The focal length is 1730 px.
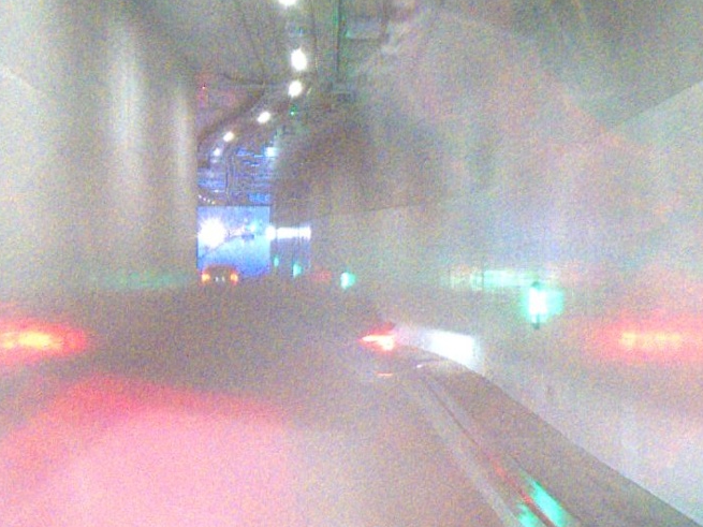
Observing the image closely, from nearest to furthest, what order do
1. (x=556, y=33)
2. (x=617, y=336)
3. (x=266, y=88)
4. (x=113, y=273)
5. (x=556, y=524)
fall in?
(x=556, y=524)
(x=617, y=336)
(x=113, y=273)
(x=556, y=33)
(x=266, y=88)

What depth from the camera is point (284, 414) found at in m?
22.8

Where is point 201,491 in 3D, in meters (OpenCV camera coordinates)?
(-1.27, 1.83, 14.63)

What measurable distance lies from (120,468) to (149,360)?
15.0 feet

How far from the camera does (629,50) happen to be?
1539 centimetres

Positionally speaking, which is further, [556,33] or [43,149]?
[556,33]

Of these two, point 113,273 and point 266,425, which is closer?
point 113,273

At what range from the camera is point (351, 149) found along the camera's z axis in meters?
46.5

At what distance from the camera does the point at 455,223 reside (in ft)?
111

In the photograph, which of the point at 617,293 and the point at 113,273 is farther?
the point at 113,273

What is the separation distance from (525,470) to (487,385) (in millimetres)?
11449

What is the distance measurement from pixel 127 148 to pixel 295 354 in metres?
4.98

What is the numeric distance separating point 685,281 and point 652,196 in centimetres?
143

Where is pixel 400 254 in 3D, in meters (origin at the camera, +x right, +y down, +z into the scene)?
(1.16, -0.18, 40.35)

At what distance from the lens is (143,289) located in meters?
20.2

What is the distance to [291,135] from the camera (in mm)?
45030

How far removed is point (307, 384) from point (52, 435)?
990cm

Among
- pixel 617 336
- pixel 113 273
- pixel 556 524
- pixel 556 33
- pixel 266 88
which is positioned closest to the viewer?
pixel 556 524

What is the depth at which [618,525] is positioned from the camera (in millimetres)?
12356

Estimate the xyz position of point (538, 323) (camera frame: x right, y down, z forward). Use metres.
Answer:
(2.35, 0.73, 21.70)

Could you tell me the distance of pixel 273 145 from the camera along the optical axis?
49.4 metres

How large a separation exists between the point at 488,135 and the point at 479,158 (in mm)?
1307

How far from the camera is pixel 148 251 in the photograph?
20.7 meters
